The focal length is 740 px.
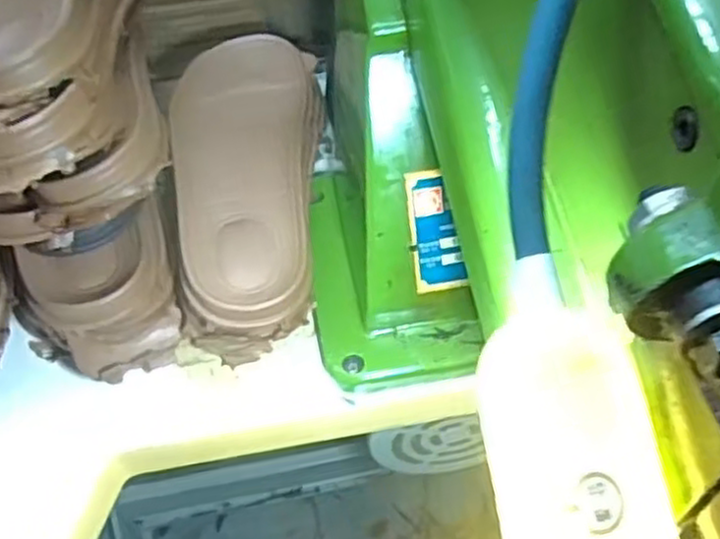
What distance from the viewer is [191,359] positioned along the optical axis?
488mm

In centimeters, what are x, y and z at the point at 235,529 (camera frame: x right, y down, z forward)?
(-20.8, 43.5, 123.6)

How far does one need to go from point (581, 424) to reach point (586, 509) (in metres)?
0.016

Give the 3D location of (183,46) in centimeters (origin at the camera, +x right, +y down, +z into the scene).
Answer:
(-15.4, -19.5, 64.5)

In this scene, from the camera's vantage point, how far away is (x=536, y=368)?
5.97 inches

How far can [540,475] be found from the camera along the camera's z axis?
14.6 cm

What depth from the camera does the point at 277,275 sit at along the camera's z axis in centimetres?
44.5

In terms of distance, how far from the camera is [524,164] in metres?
0.160

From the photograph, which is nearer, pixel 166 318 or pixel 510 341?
pixel 510 341

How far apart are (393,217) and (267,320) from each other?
3.83 inches

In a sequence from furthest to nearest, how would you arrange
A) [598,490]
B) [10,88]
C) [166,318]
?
1. [166,318]
2. [10,88]
3. [598,490]

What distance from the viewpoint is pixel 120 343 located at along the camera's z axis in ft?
1.507

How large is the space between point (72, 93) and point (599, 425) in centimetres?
30.7

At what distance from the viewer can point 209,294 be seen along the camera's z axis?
16.94 inches

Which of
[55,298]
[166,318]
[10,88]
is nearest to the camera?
[10,88]

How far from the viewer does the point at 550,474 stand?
146 mm

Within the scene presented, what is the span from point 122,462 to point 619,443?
39.2 centimetres

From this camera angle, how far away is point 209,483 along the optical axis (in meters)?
1.104

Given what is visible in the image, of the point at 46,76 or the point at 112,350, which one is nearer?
the point at 46,76

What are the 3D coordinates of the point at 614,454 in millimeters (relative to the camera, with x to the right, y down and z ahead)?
(51, 37, 149)

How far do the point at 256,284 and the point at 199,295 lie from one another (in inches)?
1.35

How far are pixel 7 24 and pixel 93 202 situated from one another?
4.33 inches
